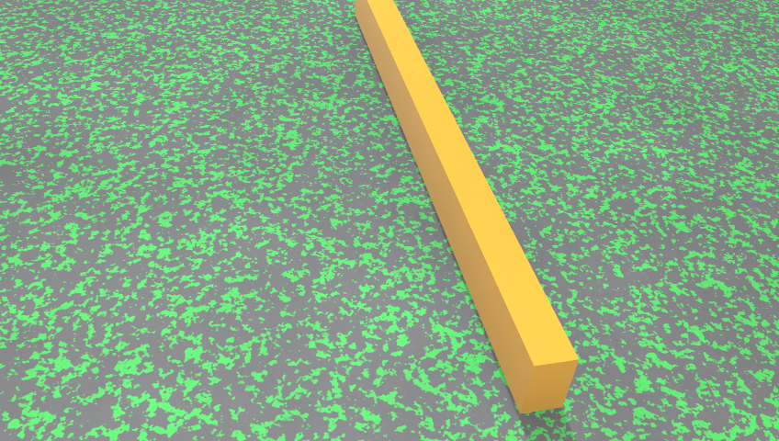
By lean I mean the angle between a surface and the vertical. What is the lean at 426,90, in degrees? 90°
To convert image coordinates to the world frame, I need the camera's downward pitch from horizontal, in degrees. 40°
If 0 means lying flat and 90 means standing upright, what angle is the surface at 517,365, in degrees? 90°
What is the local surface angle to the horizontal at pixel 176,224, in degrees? 0°
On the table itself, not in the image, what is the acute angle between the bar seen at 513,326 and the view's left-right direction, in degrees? 78°
